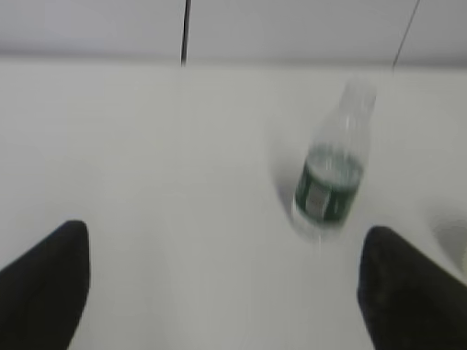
### With the gripper camera view in mind, would the bottle be narrower than 10 cm?
Yes

### To be centred horizontally in the shot, must the bottle move to the right or to the left?
Left

